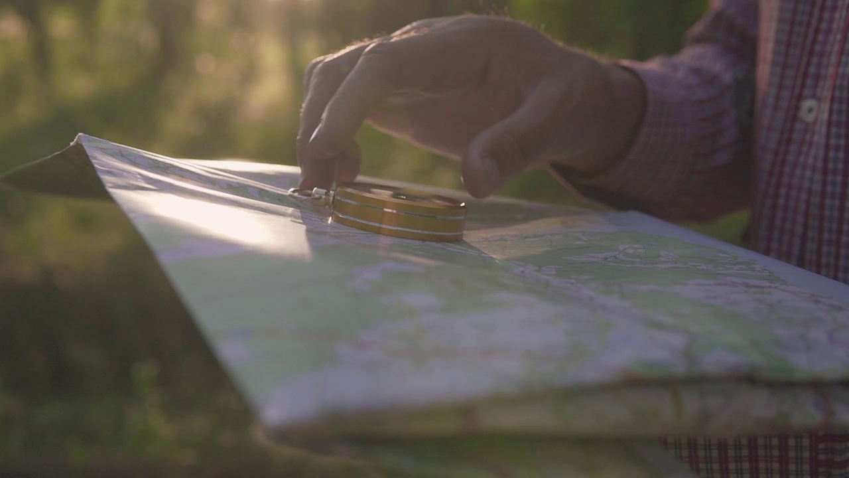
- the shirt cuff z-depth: 53.4 centimeters
